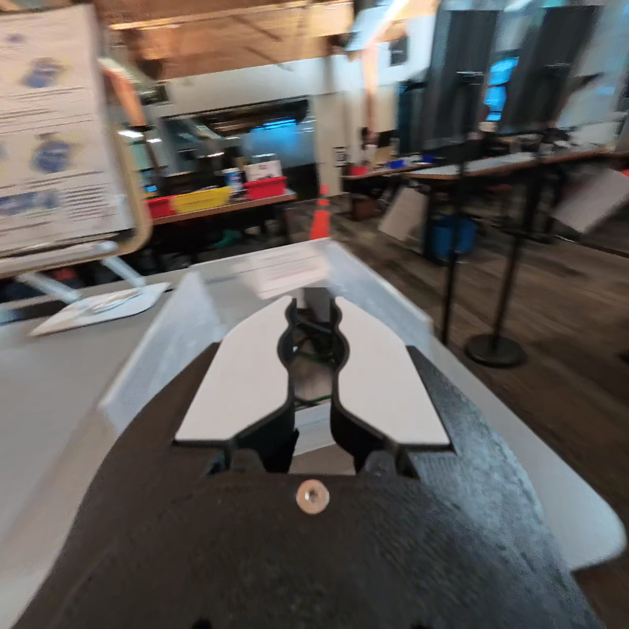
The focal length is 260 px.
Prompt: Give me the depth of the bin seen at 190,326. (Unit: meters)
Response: 0.304 meters, roughly.

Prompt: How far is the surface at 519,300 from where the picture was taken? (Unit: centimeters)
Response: The surface at 519,300 sits about 166.8 centimeters away.

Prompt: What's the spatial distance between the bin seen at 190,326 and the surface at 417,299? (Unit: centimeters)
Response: Around 180.5 centimeters.

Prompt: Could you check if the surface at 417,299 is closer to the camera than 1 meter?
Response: no

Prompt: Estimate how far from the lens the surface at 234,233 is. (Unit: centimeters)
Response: Estimated at 369.3 centimeters.

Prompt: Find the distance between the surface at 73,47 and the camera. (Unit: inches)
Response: Its depth is about 18.5 inches.

